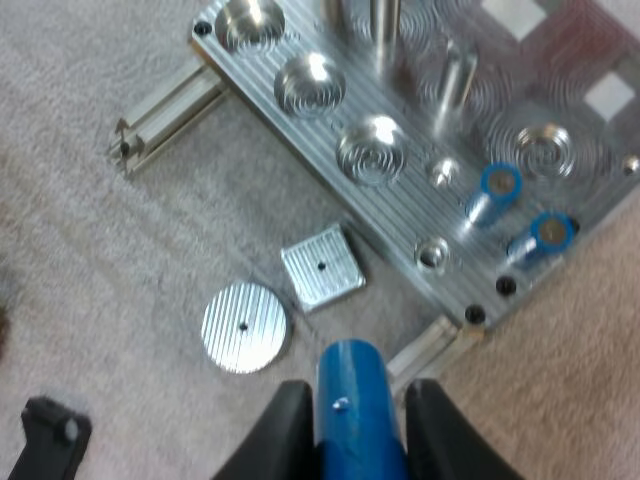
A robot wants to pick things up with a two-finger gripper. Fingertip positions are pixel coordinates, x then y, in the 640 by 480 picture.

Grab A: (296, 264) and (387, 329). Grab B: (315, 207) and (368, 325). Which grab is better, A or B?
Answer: B

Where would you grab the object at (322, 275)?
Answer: [[297, 228], [349, 321]]

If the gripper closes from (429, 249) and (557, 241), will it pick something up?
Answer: No

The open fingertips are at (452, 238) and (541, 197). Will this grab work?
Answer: No

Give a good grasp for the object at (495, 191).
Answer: [[440, 214], [529, 175]]

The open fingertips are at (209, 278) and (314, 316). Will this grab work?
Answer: No

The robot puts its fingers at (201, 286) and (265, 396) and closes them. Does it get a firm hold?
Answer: Yes

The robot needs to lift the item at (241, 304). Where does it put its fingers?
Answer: [[231, 396], [267, 266]]

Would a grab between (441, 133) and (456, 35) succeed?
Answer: Yes

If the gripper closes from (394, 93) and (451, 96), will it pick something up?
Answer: No

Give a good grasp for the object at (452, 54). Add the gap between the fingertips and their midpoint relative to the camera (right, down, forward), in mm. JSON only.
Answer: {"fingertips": [[420, 76], [489, 94]], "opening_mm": 38, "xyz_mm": [67, -88, 325]}

